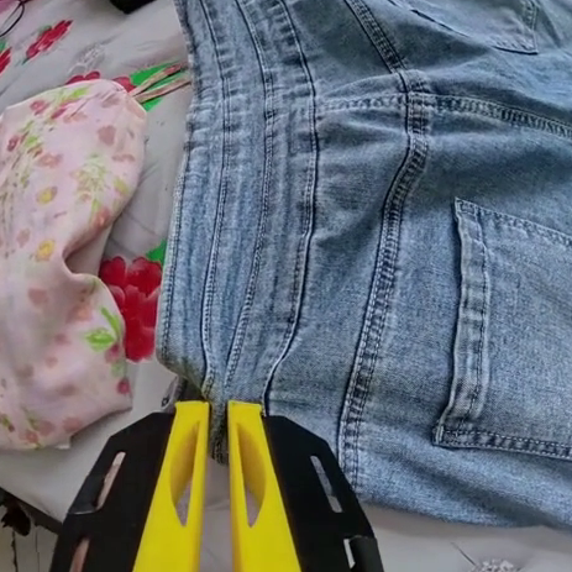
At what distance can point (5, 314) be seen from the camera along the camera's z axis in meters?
0.23

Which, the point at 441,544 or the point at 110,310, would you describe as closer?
the point at 441,544

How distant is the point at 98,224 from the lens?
0.27 meters

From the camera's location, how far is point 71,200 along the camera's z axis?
0.26 meters

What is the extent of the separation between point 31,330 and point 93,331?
53 millimetres

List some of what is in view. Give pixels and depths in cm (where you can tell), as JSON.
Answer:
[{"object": "pink floral garment", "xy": [9, 282], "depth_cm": 23.1}, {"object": "blue jeans", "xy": [430, 210]}]

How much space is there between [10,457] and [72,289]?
0.26 meters

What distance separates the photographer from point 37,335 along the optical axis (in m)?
0.23

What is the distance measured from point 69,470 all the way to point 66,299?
18.9cm

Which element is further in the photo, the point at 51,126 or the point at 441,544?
the point at 51,126

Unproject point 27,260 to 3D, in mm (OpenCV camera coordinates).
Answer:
(-198, -35, 232)

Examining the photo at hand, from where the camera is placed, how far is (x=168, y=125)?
0.39 metres

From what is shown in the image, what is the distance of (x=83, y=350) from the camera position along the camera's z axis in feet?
0.85

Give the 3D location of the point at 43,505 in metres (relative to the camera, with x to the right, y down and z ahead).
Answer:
(-0.289, 0.244, 0.289)

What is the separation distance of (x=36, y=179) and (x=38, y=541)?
230.7 cm

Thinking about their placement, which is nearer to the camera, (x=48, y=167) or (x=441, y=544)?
(x=441, y=544)

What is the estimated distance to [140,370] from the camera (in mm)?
299

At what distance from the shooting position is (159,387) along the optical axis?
0.29m
